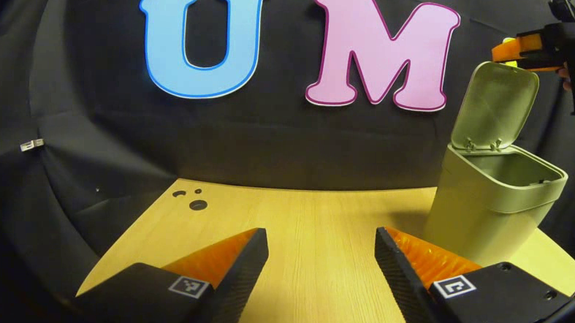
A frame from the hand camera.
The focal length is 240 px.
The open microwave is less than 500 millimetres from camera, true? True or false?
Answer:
Not visible
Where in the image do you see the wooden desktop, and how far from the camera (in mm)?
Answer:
(x=318, y=224), 567 millimetres
